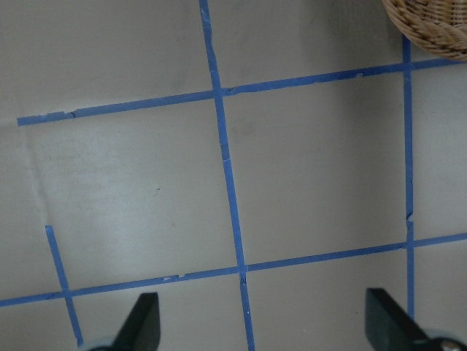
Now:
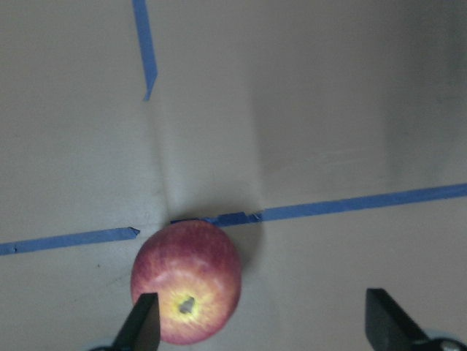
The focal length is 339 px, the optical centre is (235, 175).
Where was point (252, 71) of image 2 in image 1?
[59, 19]
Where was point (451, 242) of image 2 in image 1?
[193, 129]
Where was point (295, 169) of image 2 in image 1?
[93, 83]
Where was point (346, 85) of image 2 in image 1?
[119, 29]
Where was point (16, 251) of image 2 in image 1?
out of view
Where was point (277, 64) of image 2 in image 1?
[75, 15]
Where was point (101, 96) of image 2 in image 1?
out of view
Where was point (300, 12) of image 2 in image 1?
out of view
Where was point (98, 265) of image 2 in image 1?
out of view
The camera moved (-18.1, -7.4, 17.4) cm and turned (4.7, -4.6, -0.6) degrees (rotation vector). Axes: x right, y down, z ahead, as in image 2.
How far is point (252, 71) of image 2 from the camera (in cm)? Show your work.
Match in image 1: (59, 19)
Lens distortion: small
With the camera's turn undone = (59, 19) rotated by (-4.7, 4.6, 0.6) degrees = (99, 55)
Parallax in x = 99 − 252 = -153 px
Pixels from centre = 99 − 235 = -136 px
Depth = (focal length × move right − pixels from centre × move ahead) / parallax = (339 × (-18.1) − (-136) × 17.4) / (-153) = (-6135.9 − (-2366.4)) / (-153) = -3769.5 / (-153) = 24.6 cm
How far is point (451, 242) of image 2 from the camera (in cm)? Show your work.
Match in image 1: (193, 129)
Lens distortion: small
With the camera's turn undone = (193, 129) rotated by (-4.7, 4.6, 0.6) degrees = (221, 157)
Parallax in x = 221 − 451 = -230 px
Pixels from centre = 221 − 235 = -14 px
Depth = (focal length × move right − pixels from centre × move ahead) / parallax = (339 × (-18.1) − (-14) × 17.4) / (-230) = (-6135.9 − (-243.6)) / (-230) = -5892.3 / (-230) = 25.6 cm
